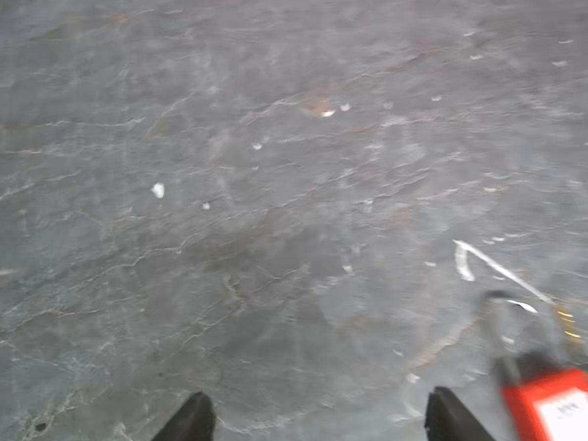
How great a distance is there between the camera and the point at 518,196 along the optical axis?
225 mm

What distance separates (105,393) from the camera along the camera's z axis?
0.188 metres

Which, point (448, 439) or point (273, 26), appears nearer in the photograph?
point (448, 439)

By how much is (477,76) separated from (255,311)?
9.61 inches

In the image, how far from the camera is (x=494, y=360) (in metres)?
0.188

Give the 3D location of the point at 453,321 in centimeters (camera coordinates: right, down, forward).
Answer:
(9.8, 5.7, 19.6)

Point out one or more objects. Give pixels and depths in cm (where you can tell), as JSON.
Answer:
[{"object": "red padlock", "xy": [567, 431], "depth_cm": 15.9}, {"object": "brass key", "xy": [569, 320], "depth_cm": 19.5}, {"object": "white zip tie", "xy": [492, 263]}]

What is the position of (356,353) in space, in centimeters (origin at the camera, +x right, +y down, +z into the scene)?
(3.7, 7.2, 19.1)

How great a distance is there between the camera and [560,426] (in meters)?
0.160

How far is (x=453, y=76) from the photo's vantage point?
0.865ft

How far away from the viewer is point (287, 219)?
0.222 metres

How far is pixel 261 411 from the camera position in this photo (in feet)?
0.597

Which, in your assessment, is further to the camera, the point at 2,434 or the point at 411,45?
the point at 411,45

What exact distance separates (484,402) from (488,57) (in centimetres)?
24.9

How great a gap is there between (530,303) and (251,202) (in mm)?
189

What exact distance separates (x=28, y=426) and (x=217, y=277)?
0.116m

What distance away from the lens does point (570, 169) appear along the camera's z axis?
9.14 inches

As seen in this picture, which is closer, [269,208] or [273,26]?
[269,208]
